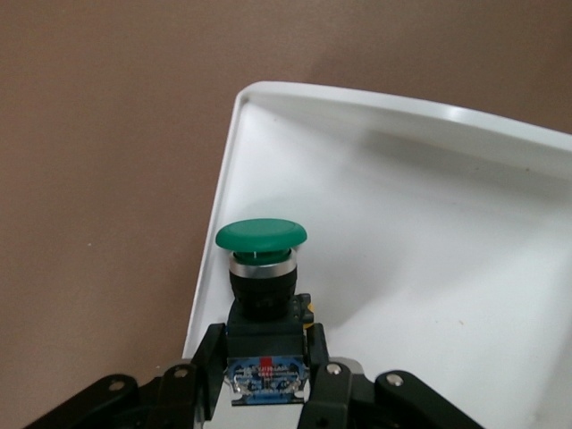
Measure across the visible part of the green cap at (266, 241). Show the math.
Actual span: about 3.7 cm
Endpoints: (215, 241), (303, 241)
Span in pixels = 303 - 215 = 88 px
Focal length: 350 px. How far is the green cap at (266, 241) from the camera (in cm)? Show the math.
Distance = focal length * actual span / span in pixels = 350 * 3.7 / 88 = 14.7 cm
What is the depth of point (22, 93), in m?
0.233
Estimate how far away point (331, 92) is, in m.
0.117
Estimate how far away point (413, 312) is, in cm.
17.4
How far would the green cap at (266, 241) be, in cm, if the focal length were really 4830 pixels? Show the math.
Distance = focal length * actual span / span in pixels = 4830 * 3.7 / 88 = 203.1 cm
